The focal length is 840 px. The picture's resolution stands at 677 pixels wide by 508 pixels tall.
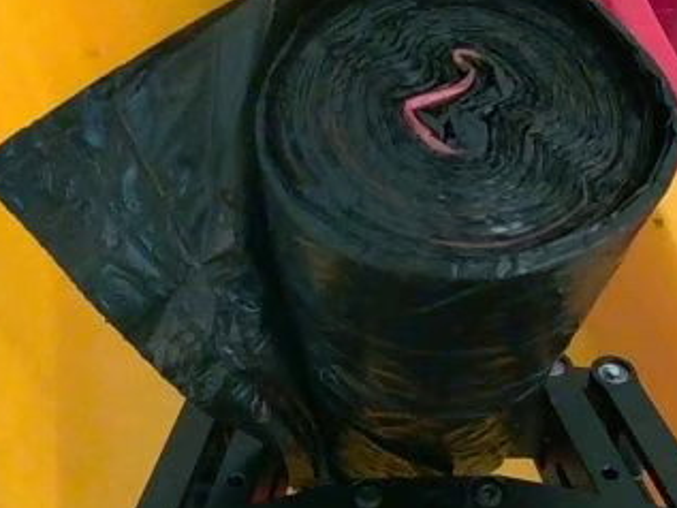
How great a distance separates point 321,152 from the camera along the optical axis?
0.103 metres

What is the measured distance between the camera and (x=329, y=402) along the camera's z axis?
0.136m

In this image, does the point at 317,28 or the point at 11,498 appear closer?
the point at 317,28

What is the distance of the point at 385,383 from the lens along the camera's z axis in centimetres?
11.9

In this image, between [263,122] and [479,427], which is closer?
[263,122]

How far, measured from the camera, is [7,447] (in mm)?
202

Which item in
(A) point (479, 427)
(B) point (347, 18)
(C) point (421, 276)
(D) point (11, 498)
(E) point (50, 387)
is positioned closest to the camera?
(C) point (421, 276)

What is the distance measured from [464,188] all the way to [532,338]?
23mm

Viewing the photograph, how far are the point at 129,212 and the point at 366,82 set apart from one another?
0.034 m

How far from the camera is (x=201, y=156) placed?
9.8 centimetres

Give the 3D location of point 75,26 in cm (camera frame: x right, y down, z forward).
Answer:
(-8.7, -7.5, 27.8)

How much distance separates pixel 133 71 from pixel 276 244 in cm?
2.8

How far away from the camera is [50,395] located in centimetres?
24.1

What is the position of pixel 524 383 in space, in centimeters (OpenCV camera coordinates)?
(2.8, 1.9, 12.5)

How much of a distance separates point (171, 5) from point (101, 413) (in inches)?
5.24

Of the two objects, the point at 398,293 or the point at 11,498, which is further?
the point at 11,498

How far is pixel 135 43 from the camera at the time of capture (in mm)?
290

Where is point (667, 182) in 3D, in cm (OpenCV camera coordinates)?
(3.9, -0.8, 9.6)

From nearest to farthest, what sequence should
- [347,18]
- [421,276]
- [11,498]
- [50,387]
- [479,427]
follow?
[421,276], [347,18], [479,427], [11,498], [50,387]

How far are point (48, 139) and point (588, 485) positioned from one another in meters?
0.095

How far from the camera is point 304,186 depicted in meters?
0.100

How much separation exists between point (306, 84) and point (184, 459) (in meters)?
0.066

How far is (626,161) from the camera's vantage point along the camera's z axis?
0.099m
